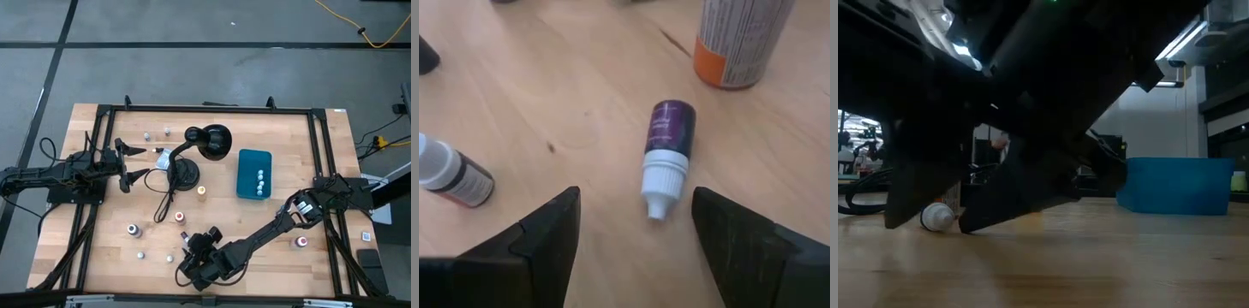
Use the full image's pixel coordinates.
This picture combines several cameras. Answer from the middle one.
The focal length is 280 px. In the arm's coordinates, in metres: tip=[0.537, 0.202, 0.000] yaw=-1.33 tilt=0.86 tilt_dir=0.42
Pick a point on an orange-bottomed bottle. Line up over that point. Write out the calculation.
Orange-bottomed bottle: at (738, 39)
Where the gripper would land: (643, 201)
Gap right in the picture ≈ 0.042 m
Gap up in the picture ≈ 0.055 m
Picture right, in the arm's axes = (cos(yaw), sin(yaw)) = (cos(-1.33), sin(-1.33)) = (0.238, -0.971)
Picture up, in the arm's axes = (-sin(yaw), cos(yaw)) = (0.971, 0.238)
Move = gap right * picture right + gap up * picture up = 0.042 * (0.238, -0.971) + 0.055 * (0.971, 0.238) = (0.063, -0.028) m
New position = tip + move = (0.537, 0.202) + (0.063, -0.028) = (0.600, 0.174) m
Distance to move = sqrt(0.063^2 + (-0.028)^2) = 0.069 m
Lined up already (within 0.02 m)? 0.069 >= 0.02, so no
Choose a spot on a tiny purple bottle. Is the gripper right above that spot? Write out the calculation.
Tiny purple bottle: at (665, 155)
Where the gripper would land: (643, 201)
Gap right in the picture ≈ 0.011 m
Gap up in the picture ≈ 0.015 m
Picture right, in the arm's axes = (cos(yaw), sin(yaw)) = (cos(-1.33), sin(-1.33)) = (0.238, -0.971)
Picture up, in the arm's axes = (-sin(yaw), cos(yaw)) = (0.971, 0.238)
Move = gap right * picture right + gap up * picture up = 0.011 * (0.238, -0.971) + 0.015 * (0.971, 0.238) = (0.017, -0.007) m
New position = tip + move = (0.537, 0.202) + (0.017, -0.007) = (0.554, 0.195) m
Distance to move = sqrt(0.017^2 + (-0.007)^2) = 0.018 m
Lined up (within 0.02 m)? 0.018 < 0.02, so yes
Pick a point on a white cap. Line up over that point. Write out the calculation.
White cap: at (435, 167)
Where the gripper would land: (643, 201)
Gap right in the picture ≈ -0.072 m
Gap up in the picture ≈ 0.008 m
Picture right, in the arm's axes = (cos(yaw), sin(yaw)) = (cos(-1.33), sin(-1.33)) = (0.238, -0.971)
Picture up, in the arm's axes = (-sin(yaw), cos(yaw)) = (0.971, 0.238)
Move = gap right * picture right + gap up * picture up = -0.072 * (0.238, -0.971) + 0.008 * (0.971, 0.238) = (-0.009, 0.072) m
New position = tip + move = (0.537, 0.202) + (-0.009, 0.072) = (0.528, 0.274) m
Distance to move = sqrt((-0.009)^2 + 0.072^2) = 0.073 m
Lined up already (within 0.02 m)? 0.073 >= 0.02, so no
